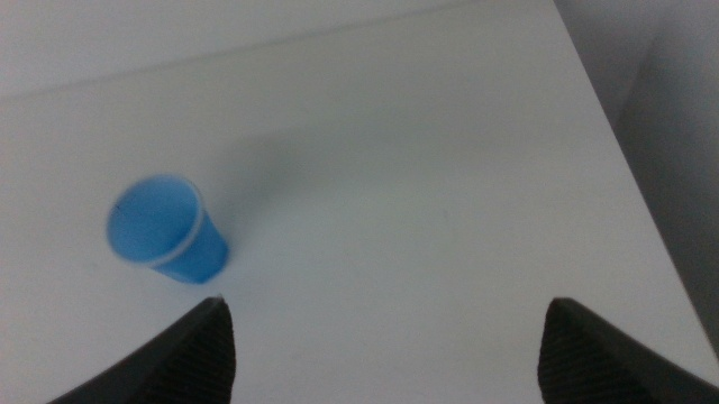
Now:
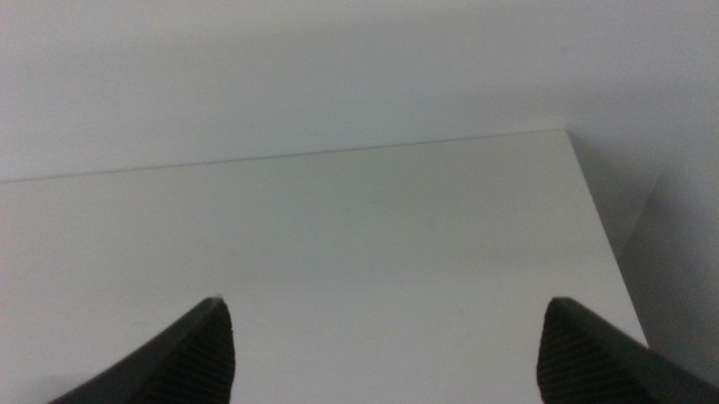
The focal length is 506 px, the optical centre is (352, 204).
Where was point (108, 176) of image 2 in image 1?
[24, 105]
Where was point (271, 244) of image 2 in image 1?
[220, 161]
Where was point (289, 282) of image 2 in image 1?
[245, 202]
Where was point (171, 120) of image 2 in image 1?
[79, 26]
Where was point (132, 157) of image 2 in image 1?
[45, 79]
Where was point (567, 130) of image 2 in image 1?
out of view
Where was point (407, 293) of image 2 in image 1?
[380, 199]
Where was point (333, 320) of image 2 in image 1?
[299, 239]
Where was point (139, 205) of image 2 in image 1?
[64, 134]
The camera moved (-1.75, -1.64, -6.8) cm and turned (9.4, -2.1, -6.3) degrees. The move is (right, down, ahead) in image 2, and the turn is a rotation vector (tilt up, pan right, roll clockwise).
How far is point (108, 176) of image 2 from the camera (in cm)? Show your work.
Match in image 1: (24, 105)
Lens distortion: small
Corrected for the turn = (24, 105) rotated by (-9.4, 2.1, 6.3) degrees = (65, 158)
Disparity in x = 65 − 108 = -43 px
Pixels from centre = 65 − 352 = -287 px
Depth = (focal length × move right − pixels from centre × move ahead) / disparity = (506 × (-1.75) − (-287) × (-6.8)) / (-43) = (-885.5 − 1951.6) / (-43) = -2837.1 / (-43) = 66.0 cm
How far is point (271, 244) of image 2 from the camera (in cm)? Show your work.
Match in image 1: (220, 161)
Lens distortion: small
Corrected for the turn = (220, 161) rotated by (-9.4, 2.1, 6.3) degrees = (241, 231)
Disparity in x = 241 − 271 = -30 px
Pixels from centre = 241 − 352 = -111 px
Depth = (focal length × move right − pixels from centre × move ahead) / disparity = (506 × (-1.75) − (-111) × (-6.8)) / (-30) = (-885.5 − 754.8) / (-30) = -1640.3 / (-30) = 54.7 cm
